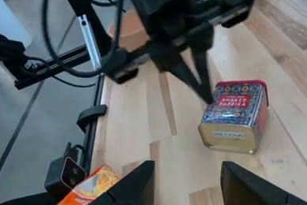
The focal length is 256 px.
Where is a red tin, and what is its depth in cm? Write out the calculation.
Location: (235, 114)
Edges: (229, 152), (238, 80)
Span in the image = √((238 - 229)² + (152 - 80)²) = 73 px
True span ≈ 9.3 cm
Depth = focal length · true span / span in the image = 256 · 9.3 / 73 = 32.6 cm
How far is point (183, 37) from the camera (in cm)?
27.8
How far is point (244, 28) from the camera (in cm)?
51.4
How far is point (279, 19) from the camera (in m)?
0.488
